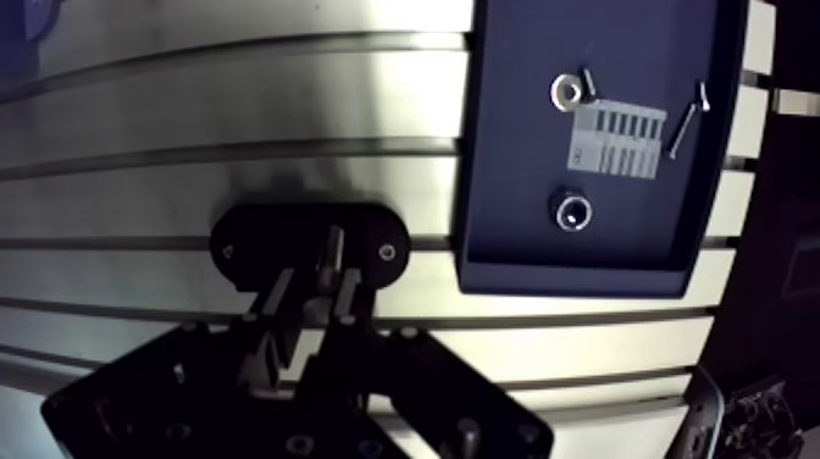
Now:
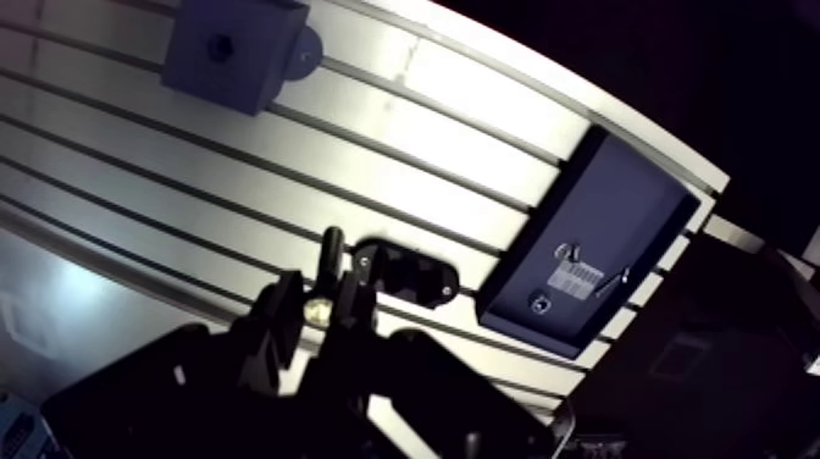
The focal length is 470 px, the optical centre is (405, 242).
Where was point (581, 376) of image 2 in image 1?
[708, 322]
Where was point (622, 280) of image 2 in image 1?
[703, 109]
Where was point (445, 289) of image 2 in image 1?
[384, 251]
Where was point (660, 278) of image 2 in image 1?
[763, 94]
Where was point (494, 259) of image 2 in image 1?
[452, 160]
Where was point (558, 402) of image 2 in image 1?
[686, 378]
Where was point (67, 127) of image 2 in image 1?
out of view
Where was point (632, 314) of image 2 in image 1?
[748, 178]
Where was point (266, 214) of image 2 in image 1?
[95, 235]
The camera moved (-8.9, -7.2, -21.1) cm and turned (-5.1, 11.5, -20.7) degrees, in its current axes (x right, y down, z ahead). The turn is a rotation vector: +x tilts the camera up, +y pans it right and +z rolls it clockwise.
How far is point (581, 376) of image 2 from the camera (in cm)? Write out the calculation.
Match in image 1: (708, 322)
Lens distortion: too large to triangulate
Depth: about 51.4 cm
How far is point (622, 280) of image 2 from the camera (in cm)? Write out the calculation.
Match in image 1: (703, 109)
Lens distortion: too large to triangulate
Depth: about 42.5 cm
